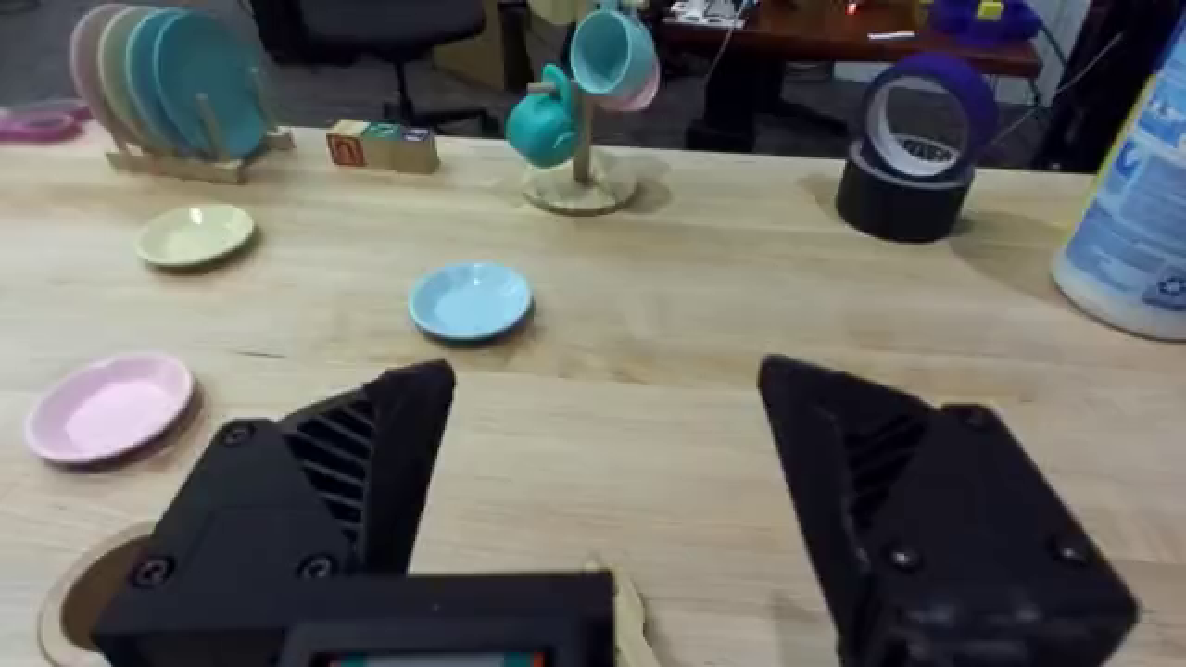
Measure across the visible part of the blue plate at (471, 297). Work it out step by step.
True span ≈ 7.8 cm
Edges: (410, 302), (530, 302)
Span in the image = 530 - 410 = 120 px
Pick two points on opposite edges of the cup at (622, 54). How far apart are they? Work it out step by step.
True span ≈ 6.1 cm
Edges: (571, 48), (655, 59)
Span in the image = sqrt((655 - 571)^2 + (59 - 48)^2) = 85 px
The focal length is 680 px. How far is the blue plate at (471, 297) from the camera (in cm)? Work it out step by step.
Distance = focal length * true span / span in the image = 680 * 7.8 / 120 = 44.2 cm
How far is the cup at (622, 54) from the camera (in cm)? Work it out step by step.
Distance = focal length * true span / span in the image = 680 * 6.1 / 85 = 48.8 cm
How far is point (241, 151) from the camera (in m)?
0.584
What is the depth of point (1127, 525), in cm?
33.1
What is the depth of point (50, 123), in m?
0.631
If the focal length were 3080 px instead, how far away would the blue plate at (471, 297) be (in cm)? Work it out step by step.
Distance = focal length * true span / span in the image = 3080 * 7.8 / 120 = 200.2 cm
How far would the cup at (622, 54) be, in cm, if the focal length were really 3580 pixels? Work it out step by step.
Distance = focal length * true span / span in the image = 3580 * 6.1 / 85 = 256.9 cm
